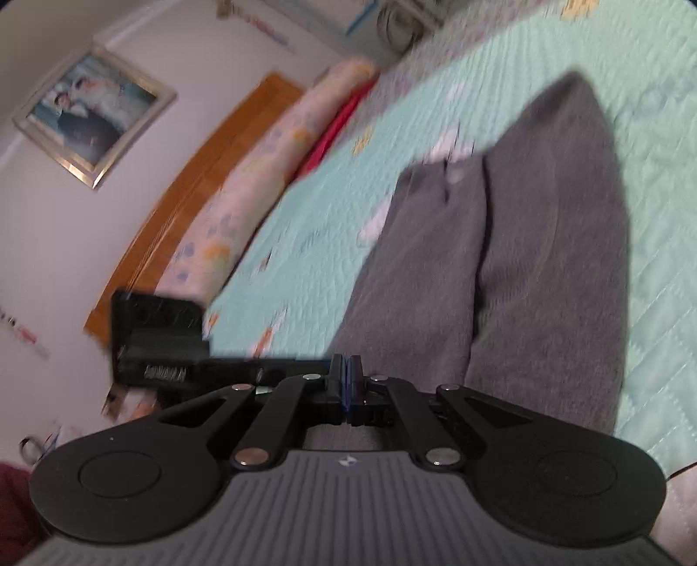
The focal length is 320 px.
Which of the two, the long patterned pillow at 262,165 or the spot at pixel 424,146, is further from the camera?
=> Probably the long patterned pillow at 262,165.
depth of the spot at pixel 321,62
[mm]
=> Around 2057 millimeters.
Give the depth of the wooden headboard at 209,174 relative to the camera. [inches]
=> I'd say 56.7 inches.
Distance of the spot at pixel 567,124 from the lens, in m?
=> 0.166 meters, roughly.
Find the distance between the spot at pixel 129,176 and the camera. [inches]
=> About 54.3 inches from the camera.
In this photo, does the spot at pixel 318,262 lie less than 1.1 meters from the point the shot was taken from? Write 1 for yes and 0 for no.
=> 1
